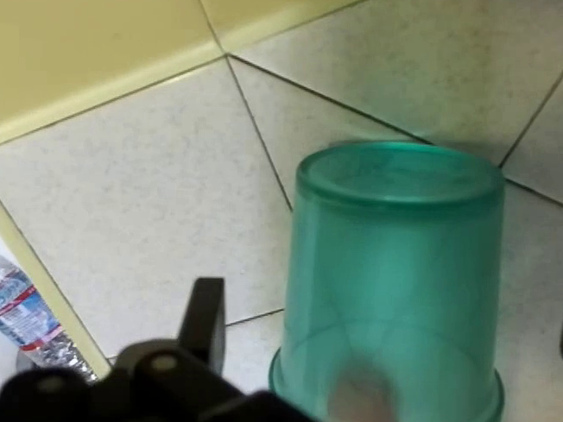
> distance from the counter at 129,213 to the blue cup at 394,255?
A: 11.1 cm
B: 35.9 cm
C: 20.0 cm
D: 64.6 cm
A
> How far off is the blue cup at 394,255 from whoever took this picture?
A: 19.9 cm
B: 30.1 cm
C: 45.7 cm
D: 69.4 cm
A
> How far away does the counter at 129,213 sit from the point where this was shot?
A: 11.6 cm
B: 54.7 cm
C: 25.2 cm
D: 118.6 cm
C
